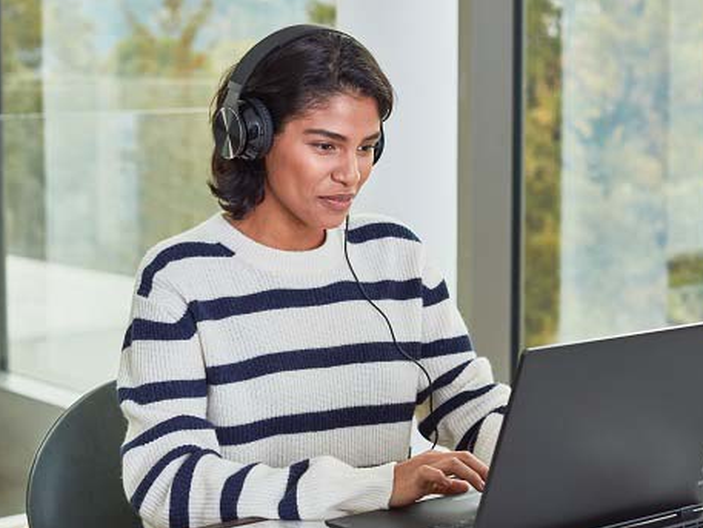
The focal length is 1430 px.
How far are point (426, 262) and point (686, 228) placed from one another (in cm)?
95

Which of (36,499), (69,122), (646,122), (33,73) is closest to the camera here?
(36,499)

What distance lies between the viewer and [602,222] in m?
3.04

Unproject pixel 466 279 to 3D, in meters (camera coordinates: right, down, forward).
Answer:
(0.26, 0.03, 3.18)

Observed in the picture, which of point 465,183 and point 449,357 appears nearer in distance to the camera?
point 449,357

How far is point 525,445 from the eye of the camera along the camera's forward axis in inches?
54.7

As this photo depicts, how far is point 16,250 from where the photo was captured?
4045 millimetres

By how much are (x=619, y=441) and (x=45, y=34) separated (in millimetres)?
3948

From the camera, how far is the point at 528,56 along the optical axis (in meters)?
3.17

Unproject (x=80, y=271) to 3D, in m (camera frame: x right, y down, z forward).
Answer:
(-0.78, 0.02, 4.13)

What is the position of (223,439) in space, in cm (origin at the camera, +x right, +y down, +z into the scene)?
(-17, 23, 188)

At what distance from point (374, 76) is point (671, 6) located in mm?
1135

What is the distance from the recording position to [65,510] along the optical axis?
6.28 feet

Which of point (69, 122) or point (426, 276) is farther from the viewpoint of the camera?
point (69, 122)

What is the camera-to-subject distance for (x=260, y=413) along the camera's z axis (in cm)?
191

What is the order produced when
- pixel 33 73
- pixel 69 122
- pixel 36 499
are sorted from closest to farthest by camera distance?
pixel 36 499 < pixel 69 122 < pixel 33 73

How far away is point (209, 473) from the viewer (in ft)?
5.53

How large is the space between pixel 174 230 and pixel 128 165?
0.77 ft

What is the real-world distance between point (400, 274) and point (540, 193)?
117 cm

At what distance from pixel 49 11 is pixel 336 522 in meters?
3.83

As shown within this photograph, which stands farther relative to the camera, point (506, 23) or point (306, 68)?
point (506, 23)

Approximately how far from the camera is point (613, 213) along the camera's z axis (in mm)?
3020

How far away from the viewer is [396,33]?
10.7 feet
